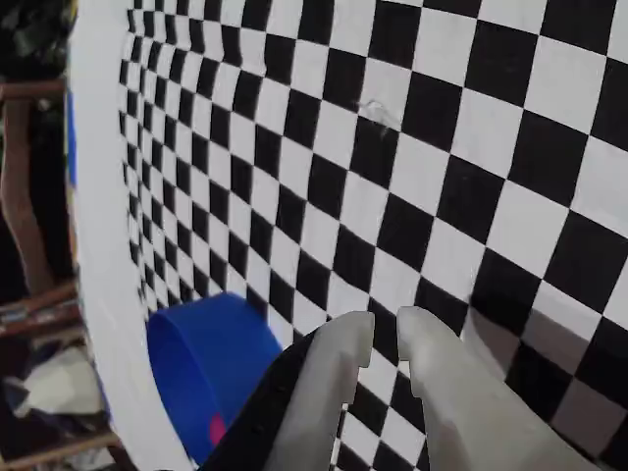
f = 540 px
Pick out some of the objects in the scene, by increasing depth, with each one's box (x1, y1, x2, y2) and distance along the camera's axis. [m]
1. blue plastic cup: [147, 293, 282, 464]; 0.225 m
2. wooden chair: [0, 80, 65, 294]; 0.698 m
3. white cloth: [24, 347, 103, 414]; 1.194 m

